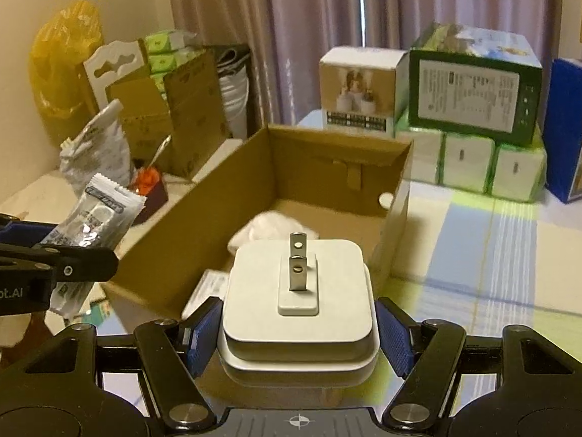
Operator: Sweeping a vertical line from the image's left edge toward its right, would it reach the white square power adapter seen at 298,319 before the packet seen at 104,212?
Robot: no
Operator: Using column numbers that increase to the right, is the column of the white square power adapter seen at 298,319 the bigger number compared with the packet seen at 104,212?
Robot: yes
Operator: Would the white square power adapter seen at 298,319 have a bigger row number than the packet seen at 104,212 in an image array where row 0 is the top?
Robot: yes
Operator: If the packet seen at 104,212 gets picked up only if it is not farther from the camera than the white square power adapter seen at 298,319, does the packet seen at 104,212 get picked up?
Robot: no
Operator: To spot the box seen at 471,79 near the end of an edge-to-edge sweep of the photo, should the sweep begin at the right or left edge?
Robot: left
